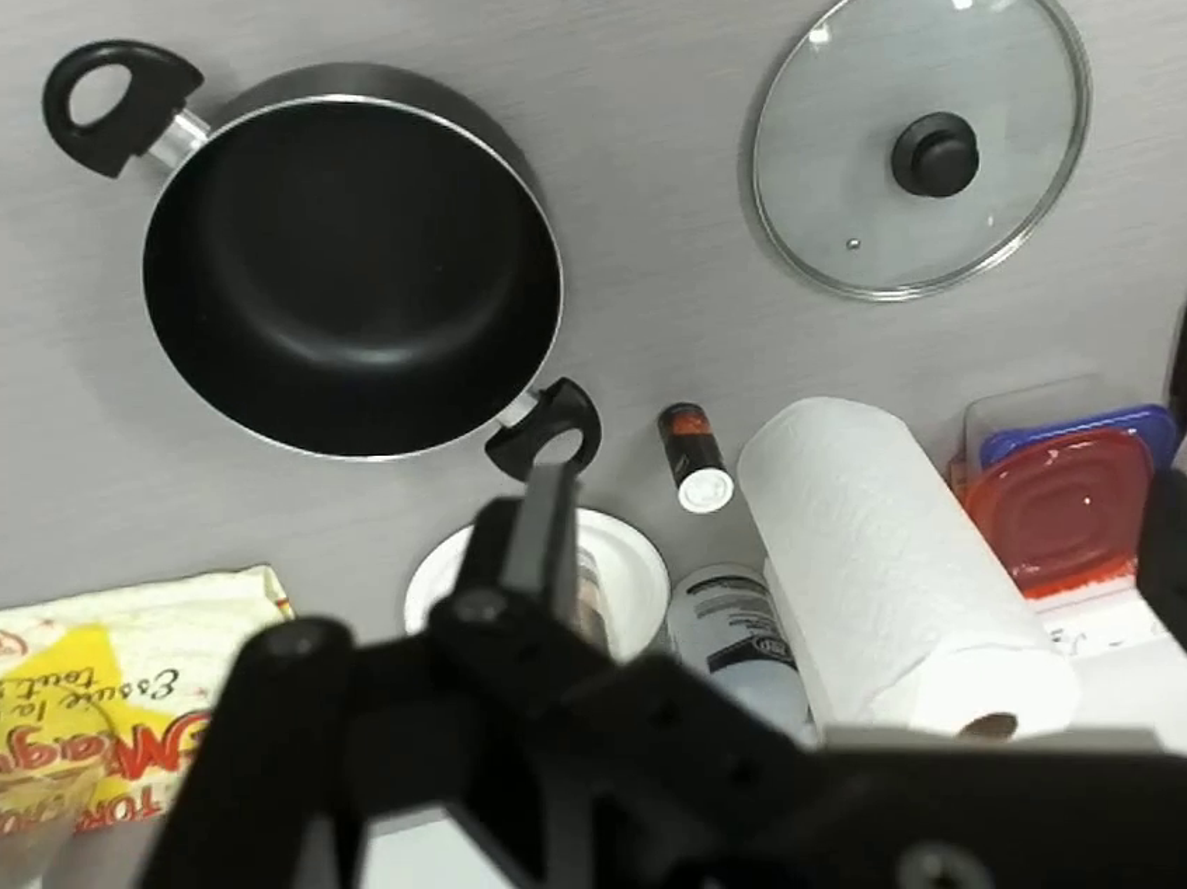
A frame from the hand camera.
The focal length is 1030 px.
### To bring the black pot handle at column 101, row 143 horizontally closer to the round dark knob, is moving it rightward in the image the wrong way?
No.

### If this image were projected onto a see-through screen, is the black pot handle on the right or left for viewers on the projector's side?
Left.

### Which way should the round dark knob slide to get farther from the centre of the photo, left or right?
Right.

